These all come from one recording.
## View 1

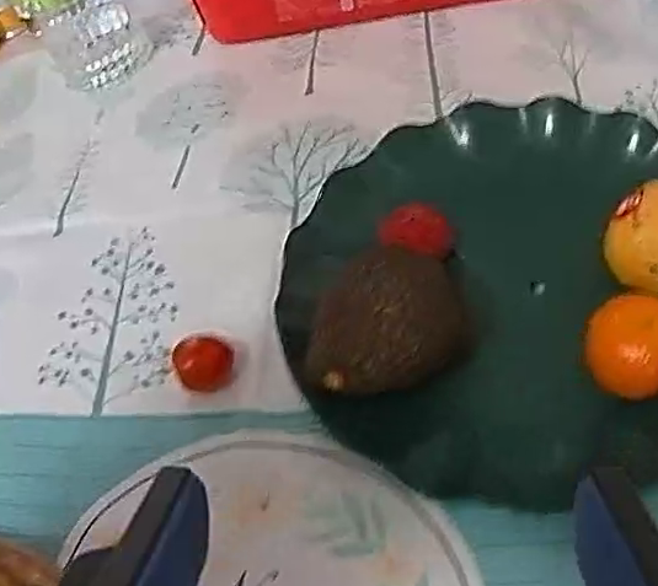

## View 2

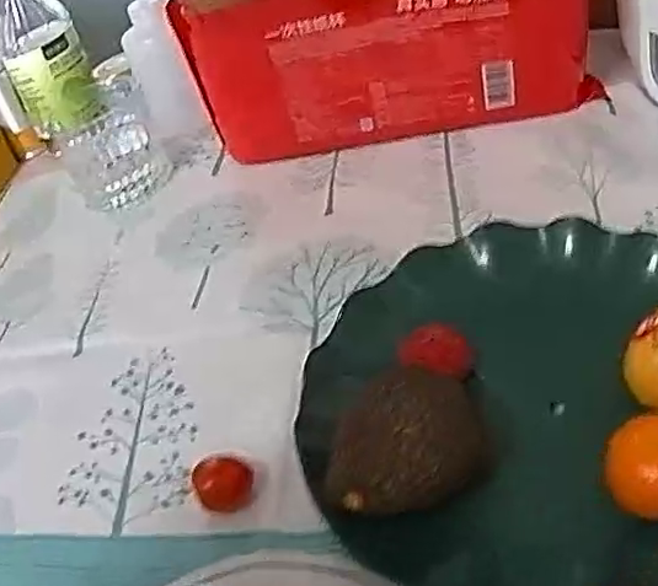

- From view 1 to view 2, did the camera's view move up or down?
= up
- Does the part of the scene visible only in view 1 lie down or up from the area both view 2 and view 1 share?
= down
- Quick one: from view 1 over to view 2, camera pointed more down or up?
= up
